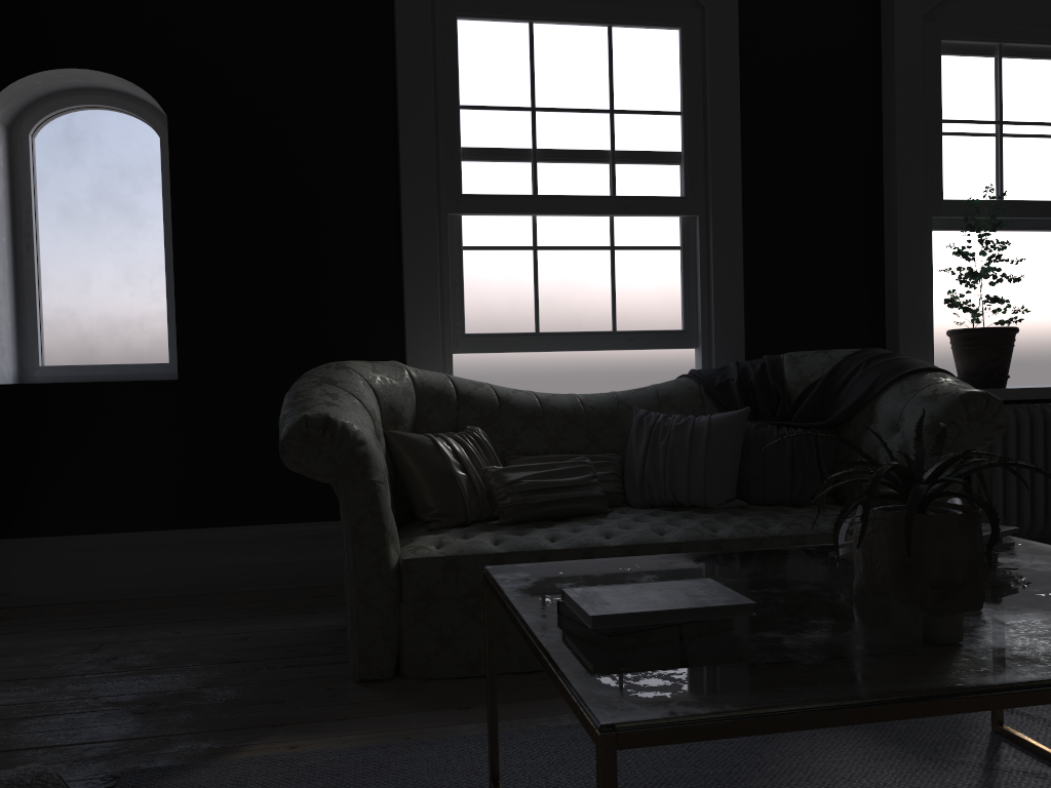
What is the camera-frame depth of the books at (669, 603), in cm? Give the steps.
Edges: (570, 610), (749, 598)
Actual size across the line of sight: about 33.6 cm
Size in pixels = sqrt((749 - 570)^2 + (610 - 598)^2) = 179 px
Focal length: about 910 px
Depth = focal length * actual size / size in pixels = 910 * 33.6 / 179 = 170.8 cm
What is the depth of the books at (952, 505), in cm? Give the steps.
Edges: (837, 545), (961, 499)
Actual size across the line of sight: about 31.2 cm
Size in pixels = sqrt((961 - 837)^2 + (545 - 499)^2) = 132 px
Depth = focal length * actual size / size in pixels = 910 * 31.2 / 132 = 215.1 cm
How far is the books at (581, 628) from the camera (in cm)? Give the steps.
Edges: (557, 600), (689, 623)
Actual size across the line of sight: about 25.9 cm
Size in pixels = sqrt((689 - 557)^2 + (623 - 600)^2) = 134 px
Depth = focal length * actual size / size in pixels = 910 * 25.9 / 134 = 175.9 cm
